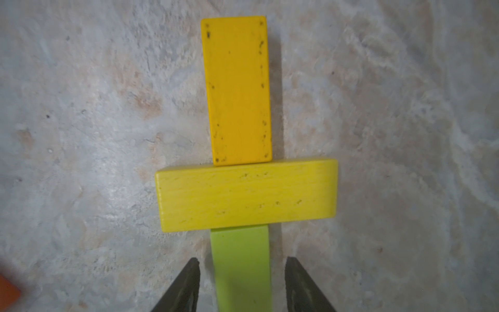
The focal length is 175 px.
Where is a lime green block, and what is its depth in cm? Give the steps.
Location: (241, 269)
Edge pixels: (214, 270), (269, 268)
Size in pixels = √((269 - 214)² + (270 - 268)²) = 55 px
Physical size ≈ 3.0 cm
Distance from the camera = focal length · physical size / size in pixels = 175 · 3.0 / 55 = 9.5 cm
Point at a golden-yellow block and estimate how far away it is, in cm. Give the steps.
Location: (237, 89)
Edge pixels: (206, 92), (269, 88)
Size in pixels = √((269 - 206)² + (92 - 88)²) = 63 px
Physical size ≈ 3.0 cm
Distance from the camera = focal length · physical size / size in pixels = 175 · 3.0 / 63 = 8.3 cm
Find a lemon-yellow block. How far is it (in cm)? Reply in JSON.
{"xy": [247, 194], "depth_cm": 9.1}
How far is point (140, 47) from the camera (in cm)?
9.1
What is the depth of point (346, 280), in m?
0.121
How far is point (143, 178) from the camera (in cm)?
9.9
